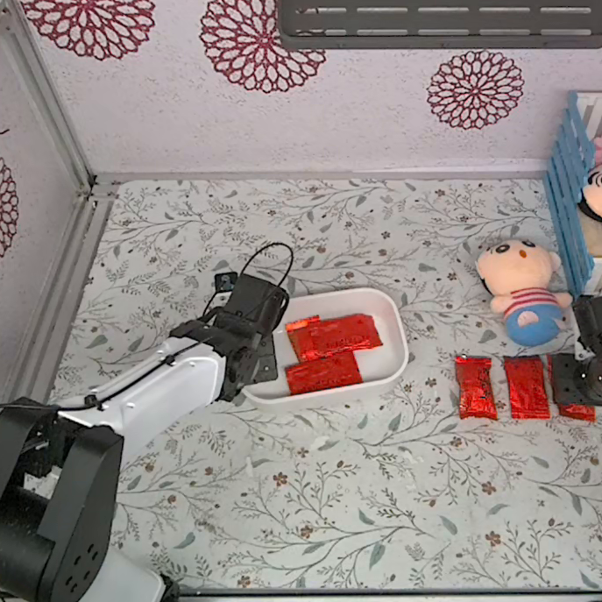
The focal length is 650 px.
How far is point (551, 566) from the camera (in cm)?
80.9
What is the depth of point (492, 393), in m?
0.947
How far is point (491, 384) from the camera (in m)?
0.963
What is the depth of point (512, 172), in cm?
127.0
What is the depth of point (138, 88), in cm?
113.0
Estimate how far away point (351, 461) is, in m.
0.894
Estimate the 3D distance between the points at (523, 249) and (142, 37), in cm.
69.8
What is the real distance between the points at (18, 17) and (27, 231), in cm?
34.2
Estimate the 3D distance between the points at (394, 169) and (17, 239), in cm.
67.4
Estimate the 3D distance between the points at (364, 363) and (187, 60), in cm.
58.0
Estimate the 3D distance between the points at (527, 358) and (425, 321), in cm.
16.5
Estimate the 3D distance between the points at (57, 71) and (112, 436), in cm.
82.9
